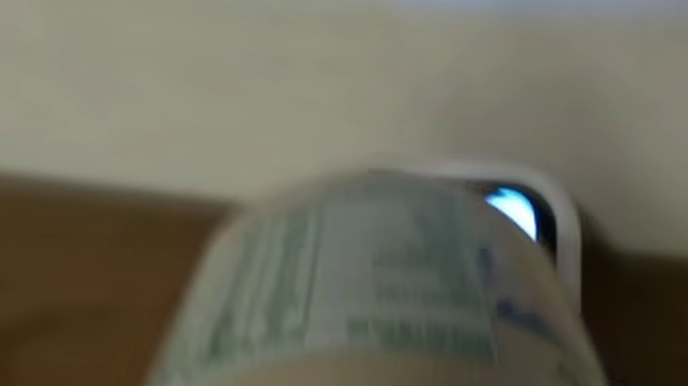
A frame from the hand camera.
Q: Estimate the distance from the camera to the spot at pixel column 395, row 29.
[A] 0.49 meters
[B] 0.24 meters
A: B
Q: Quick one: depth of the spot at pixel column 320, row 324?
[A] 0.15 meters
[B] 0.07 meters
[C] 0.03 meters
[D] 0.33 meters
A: B
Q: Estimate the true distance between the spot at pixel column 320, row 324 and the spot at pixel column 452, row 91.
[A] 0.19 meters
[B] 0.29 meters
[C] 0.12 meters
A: A
